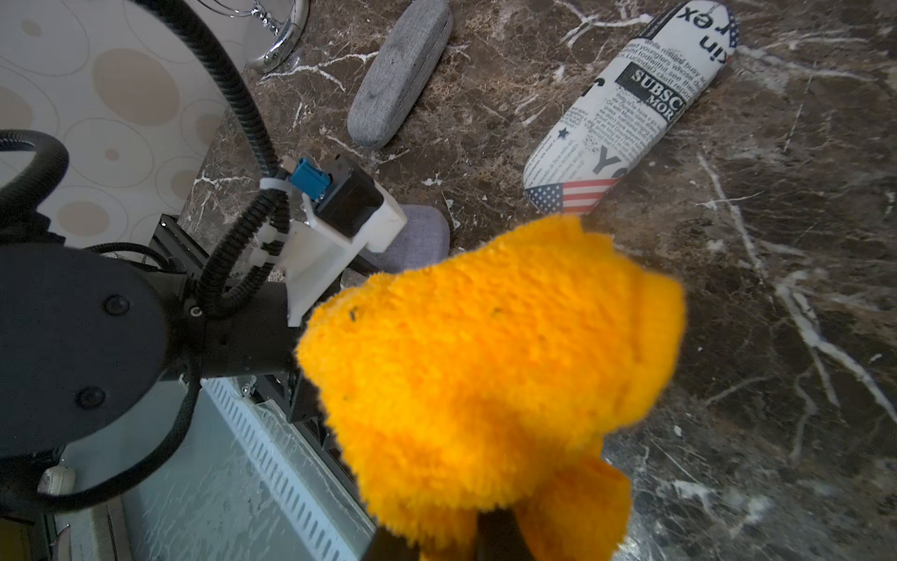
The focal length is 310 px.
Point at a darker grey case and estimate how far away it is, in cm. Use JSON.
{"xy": [402, 73], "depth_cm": 32.4}
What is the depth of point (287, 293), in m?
0.20
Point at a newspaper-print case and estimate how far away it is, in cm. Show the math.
Pixel: (631, 111)
Edge pixels: (597, 76), (662, 136)
Size in the image = sqrt((662 - 597)^2 + (136 - 76)^2) = 88 px
True size ≈ 6.0 cm
Depth = focal length * true size / size in the image = 310 * 6.0 / 88 = 21.1 cm
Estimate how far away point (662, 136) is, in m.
0.23
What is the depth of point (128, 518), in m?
0.46
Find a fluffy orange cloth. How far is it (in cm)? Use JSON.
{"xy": [484, 363], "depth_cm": 6.5}
